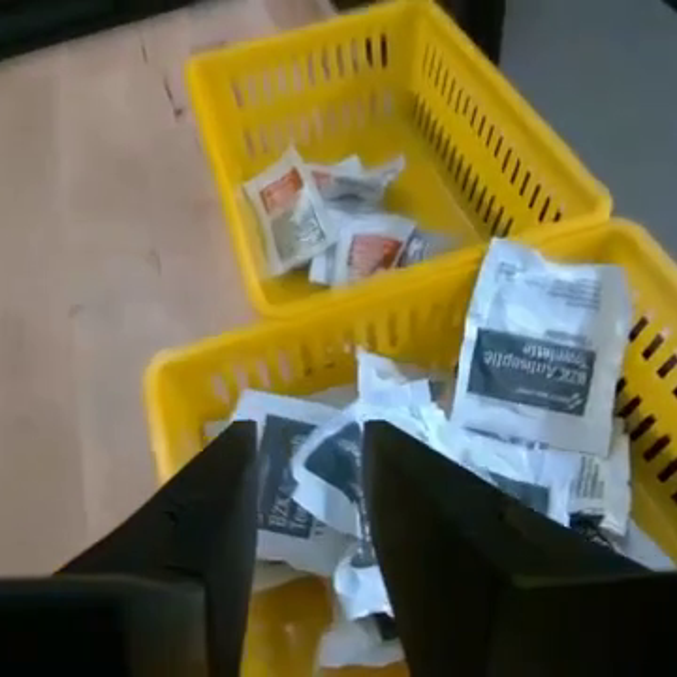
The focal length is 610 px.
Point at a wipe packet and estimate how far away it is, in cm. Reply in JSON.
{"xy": [551, 309], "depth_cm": 17.8}
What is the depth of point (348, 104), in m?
0.291
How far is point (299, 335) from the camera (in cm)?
18.1
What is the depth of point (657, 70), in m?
1.605
